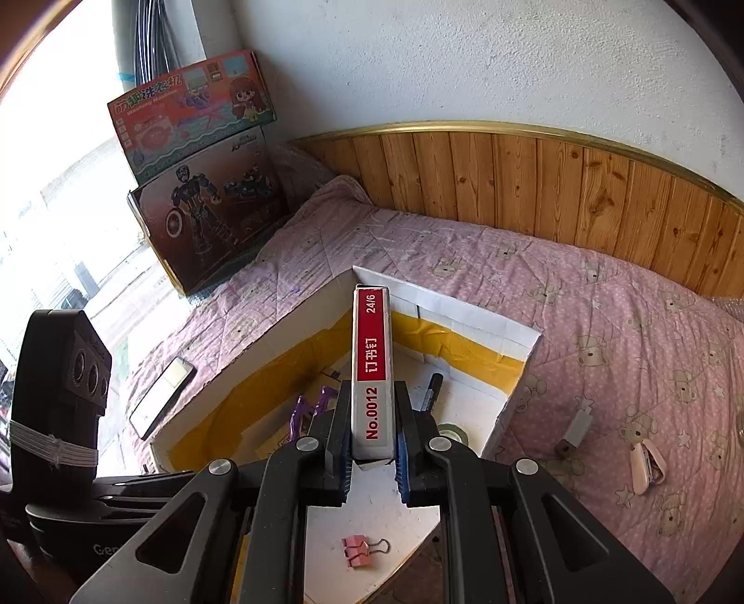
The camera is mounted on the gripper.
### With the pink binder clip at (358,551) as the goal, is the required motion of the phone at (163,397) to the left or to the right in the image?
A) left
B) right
B

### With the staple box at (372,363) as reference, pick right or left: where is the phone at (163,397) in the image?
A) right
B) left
B

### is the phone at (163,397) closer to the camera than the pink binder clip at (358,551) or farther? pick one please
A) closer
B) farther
B

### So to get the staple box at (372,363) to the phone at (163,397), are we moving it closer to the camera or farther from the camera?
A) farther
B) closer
A

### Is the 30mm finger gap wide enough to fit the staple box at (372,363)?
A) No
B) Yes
B

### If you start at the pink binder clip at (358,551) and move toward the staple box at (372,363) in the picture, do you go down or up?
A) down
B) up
B

